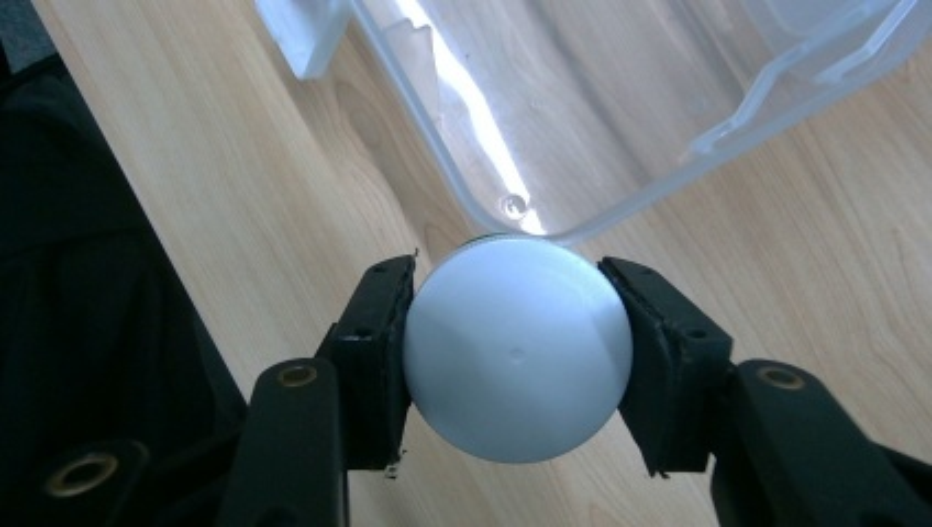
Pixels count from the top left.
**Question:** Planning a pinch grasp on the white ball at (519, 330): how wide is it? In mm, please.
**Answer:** That'd be about 38mm.

